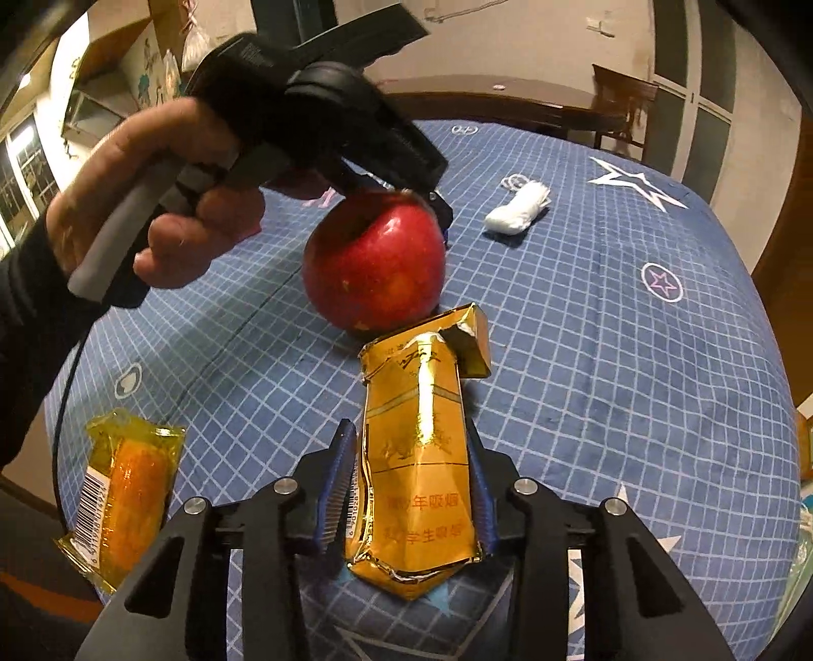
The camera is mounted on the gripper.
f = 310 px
Q: Suppose the photo is turned upside down. Does the apple end up nearer the bottom than the flattened gold pack? Answer in JSON.
A: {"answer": "yes"}
Q: Sweeping your gaze up the frame from its lower edge, which would you notice first, the apple or the flattened gold pack? Answer in JSON.
A: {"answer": "the flattened gold pack"}
